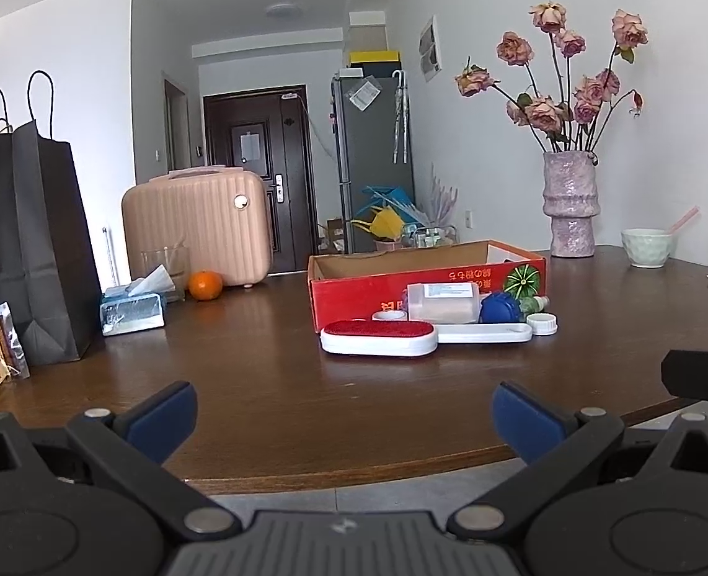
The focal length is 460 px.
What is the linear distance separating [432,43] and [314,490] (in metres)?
2.64

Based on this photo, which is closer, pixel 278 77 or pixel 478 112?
pixel 478 112

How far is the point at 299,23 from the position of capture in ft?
13.53

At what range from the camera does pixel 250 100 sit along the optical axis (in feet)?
15.67

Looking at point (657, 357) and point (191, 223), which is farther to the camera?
point (191, 223)

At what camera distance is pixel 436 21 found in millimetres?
2293

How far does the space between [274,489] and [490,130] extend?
6.284 feet

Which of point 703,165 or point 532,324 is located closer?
point 532,324

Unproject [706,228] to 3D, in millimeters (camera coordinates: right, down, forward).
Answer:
(715, -112, 733)

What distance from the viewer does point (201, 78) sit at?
15.196 feet

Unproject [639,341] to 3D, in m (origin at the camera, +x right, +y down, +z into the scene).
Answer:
(0.319, 0.062, 0.445)

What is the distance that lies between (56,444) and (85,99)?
3348 mm

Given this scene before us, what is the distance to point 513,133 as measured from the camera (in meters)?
1.67

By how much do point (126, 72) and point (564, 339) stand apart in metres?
3.15

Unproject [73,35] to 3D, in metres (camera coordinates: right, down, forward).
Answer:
(-1.991, -1.771, 2.480)

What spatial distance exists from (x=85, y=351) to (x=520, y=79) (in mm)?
1602

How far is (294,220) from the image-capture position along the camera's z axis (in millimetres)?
5096

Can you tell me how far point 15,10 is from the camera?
2.36 m

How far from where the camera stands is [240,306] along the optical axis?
75.5 cm

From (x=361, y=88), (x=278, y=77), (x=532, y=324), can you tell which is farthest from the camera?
(x=278, y=77)

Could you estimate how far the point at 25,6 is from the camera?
236.7 cm

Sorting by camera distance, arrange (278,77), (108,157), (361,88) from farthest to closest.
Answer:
(278,77)
(361,88)
(108,157)

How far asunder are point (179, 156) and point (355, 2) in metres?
2.18
